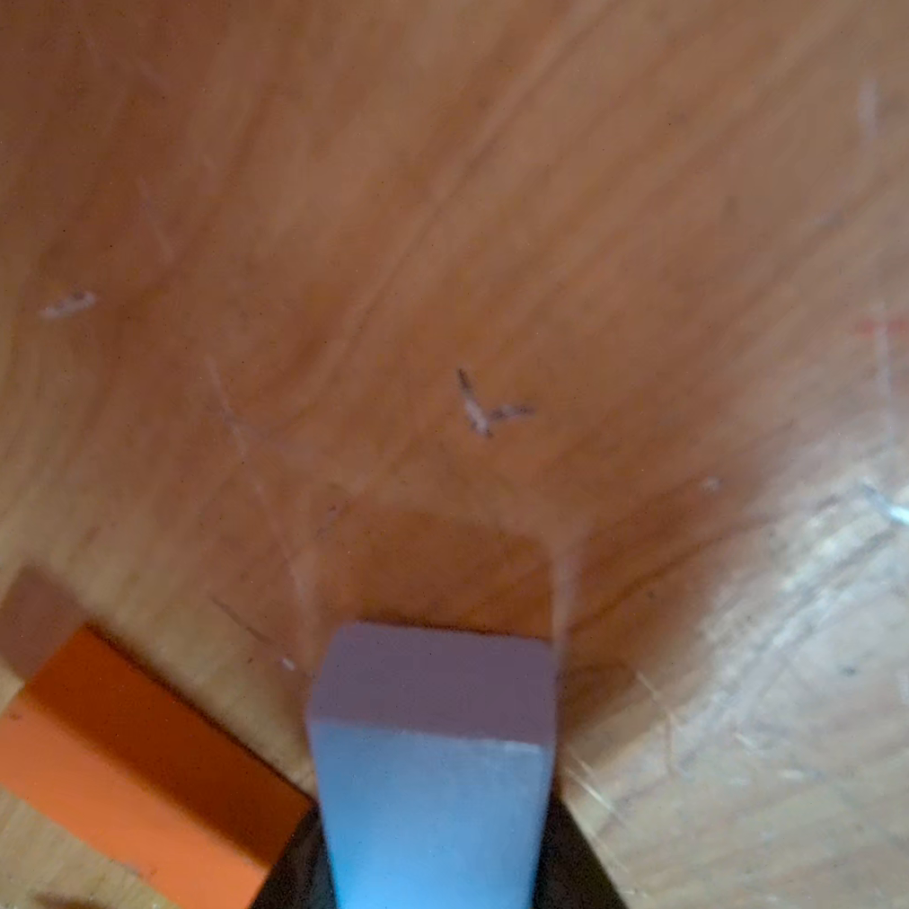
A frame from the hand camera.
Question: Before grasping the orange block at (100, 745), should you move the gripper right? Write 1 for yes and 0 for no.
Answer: 0

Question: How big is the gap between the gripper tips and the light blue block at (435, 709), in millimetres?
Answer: 36 mm, roughly.

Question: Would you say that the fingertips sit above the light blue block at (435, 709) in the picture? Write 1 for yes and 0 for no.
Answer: 0.

